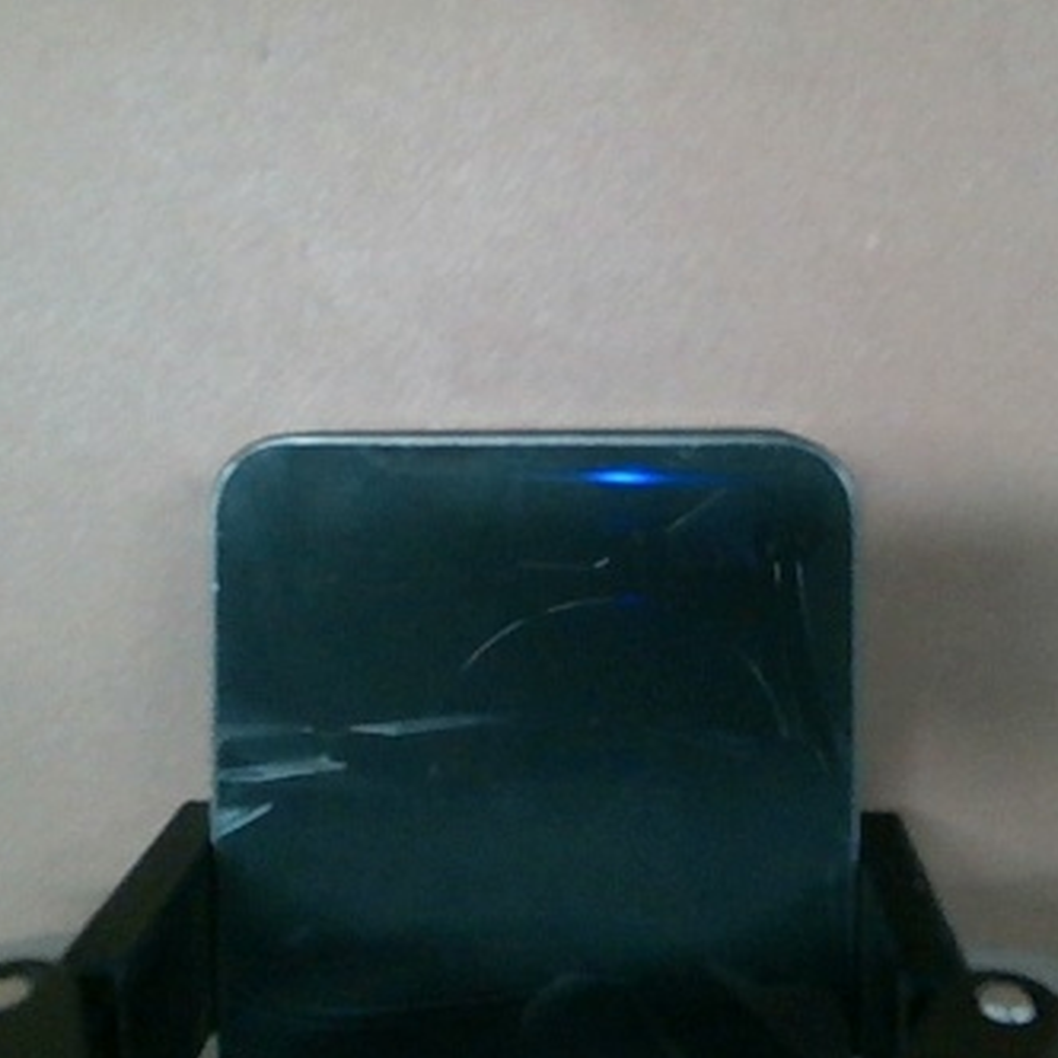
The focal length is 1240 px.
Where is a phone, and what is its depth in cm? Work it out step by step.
Pixel: (536, 817)
Opposite edges: (214, 800), (851, 793)
Size in pixels = √((851 − 214)² + (800 − 793)²) = 637 px
True size ≈ 7.2 cm
Depth = focal length × true size / size in pixels = 1240 × 7.2 / 637 = 14.0 cm
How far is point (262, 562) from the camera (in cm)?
14.0
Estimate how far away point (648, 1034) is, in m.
0.14
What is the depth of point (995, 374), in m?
0.15
